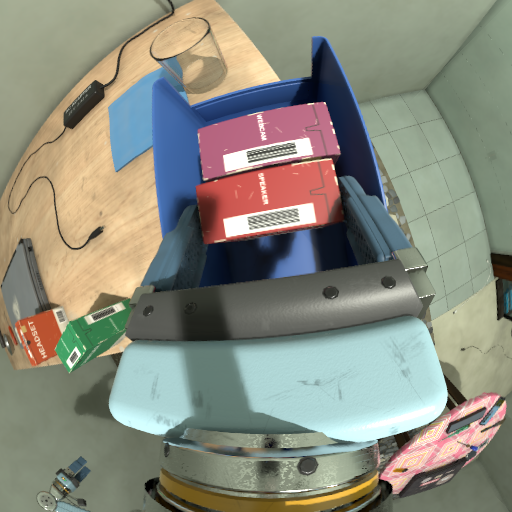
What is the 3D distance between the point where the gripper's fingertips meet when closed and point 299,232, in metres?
0.11

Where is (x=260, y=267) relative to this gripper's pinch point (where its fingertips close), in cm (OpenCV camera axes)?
(-0.4, 4.7, 11.1)

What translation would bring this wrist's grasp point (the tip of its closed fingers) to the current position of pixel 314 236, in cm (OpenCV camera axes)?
(5.6, 1.2, 9.7)

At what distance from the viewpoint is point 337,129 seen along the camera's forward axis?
0.17 metres

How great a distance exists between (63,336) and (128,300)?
11.9 cm

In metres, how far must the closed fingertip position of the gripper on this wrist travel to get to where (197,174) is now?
0.11

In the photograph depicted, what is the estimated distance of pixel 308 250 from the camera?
0.25 metres

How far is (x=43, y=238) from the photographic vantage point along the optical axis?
0.35 meters

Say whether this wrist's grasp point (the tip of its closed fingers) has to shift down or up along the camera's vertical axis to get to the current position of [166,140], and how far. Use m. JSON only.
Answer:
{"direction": "up", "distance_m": 0.062}

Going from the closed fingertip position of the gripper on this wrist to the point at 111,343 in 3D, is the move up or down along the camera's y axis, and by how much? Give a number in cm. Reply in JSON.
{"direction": "down", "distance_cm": 16.3}

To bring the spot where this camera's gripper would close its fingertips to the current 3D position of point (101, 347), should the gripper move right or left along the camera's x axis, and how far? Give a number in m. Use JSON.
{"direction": "left", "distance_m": 0.218}

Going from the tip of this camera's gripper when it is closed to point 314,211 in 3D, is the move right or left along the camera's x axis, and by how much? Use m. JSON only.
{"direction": "right", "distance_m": 0.025}

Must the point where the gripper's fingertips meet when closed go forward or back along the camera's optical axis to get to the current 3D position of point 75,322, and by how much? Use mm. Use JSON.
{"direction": "forward", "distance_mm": 47}

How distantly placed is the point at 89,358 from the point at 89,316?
0.244 ft

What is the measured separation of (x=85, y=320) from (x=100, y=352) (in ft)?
0.28

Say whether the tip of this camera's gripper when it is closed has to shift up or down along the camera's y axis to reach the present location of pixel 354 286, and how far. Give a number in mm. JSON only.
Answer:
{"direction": "down", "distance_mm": 42}

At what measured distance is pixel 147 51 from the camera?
0.27 meters

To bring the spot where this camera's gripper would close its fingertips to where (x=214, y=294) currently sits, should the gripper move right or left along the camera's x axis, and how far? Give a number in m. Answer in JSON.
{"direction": "left", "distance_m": 0.023}

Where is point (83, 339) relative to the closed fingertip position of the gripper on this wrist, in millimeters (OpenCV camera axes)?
(-208, 129, 44)

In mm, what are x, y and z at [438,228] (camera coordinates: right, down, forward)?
(1016, -153, 961)
